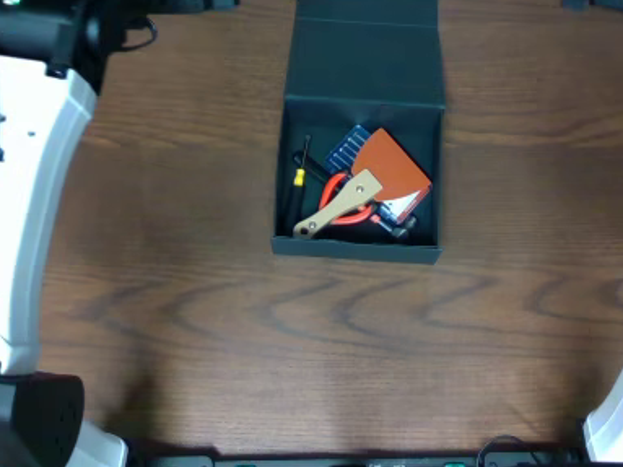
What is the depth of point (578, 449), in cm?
72.1
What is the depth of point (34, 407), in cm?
41.9
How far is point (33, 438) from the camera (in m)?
0.42
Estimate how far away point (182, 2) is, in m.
0.60
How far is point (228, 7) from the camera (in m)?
0.62
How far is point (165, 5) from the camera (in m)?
0.61
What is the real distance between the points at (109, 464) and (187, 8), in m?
0.40
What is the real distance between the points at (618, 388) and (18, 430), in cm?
48.7
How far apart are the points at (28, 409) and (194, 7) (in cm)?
33.8
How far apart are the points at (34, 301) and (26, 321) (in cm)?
1.7
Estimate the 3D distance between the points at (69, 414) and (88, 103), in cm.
19.9
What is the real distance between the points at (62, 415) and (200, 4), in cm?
32.9
